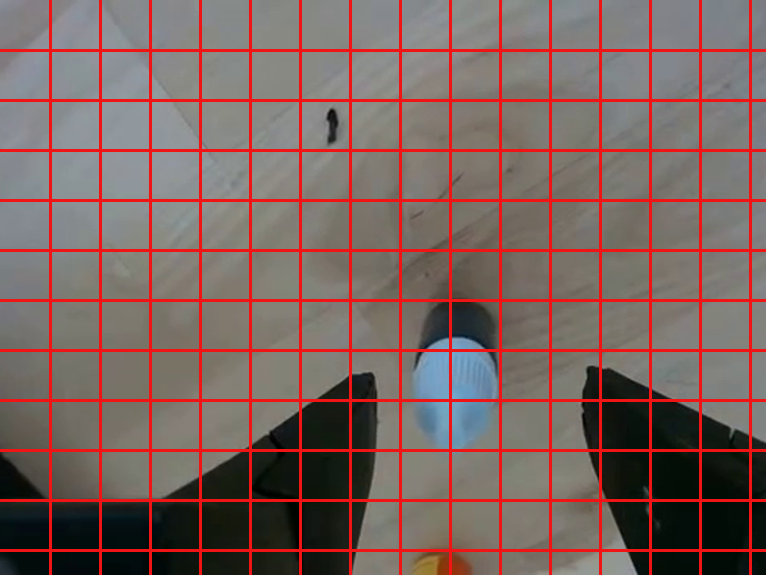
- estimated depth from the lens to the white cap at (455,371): 0.11 m
